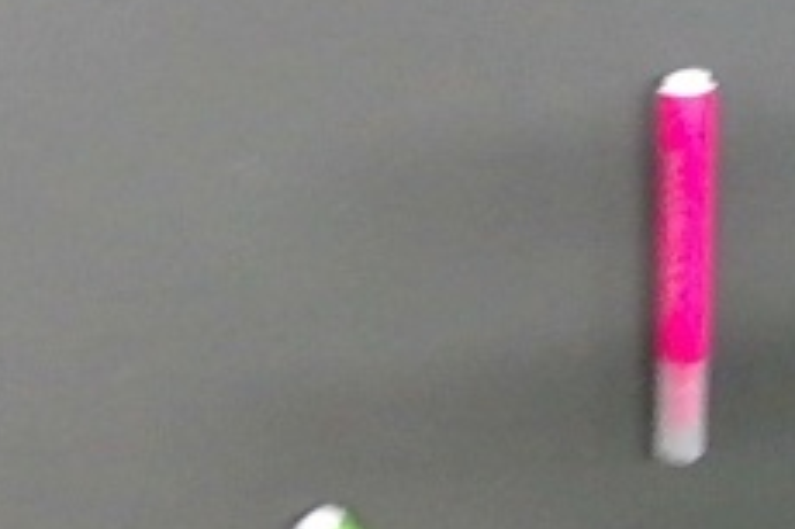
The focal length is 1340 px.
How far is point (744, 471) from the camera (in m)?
0.466
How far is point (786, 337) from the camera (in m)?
0.453
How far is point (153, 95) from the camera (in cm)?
42.8
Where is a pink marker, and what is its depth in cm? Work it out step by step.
Pixel: (689, 91)
Edges: (686, 70), (686, 461)
Size in the image = 461 - 70 = 391 px
Actual size: about 13.4 cm
Distance = focal length * actual size / size in the image = 1340 * 13.4 / 391 = 45.9 cm
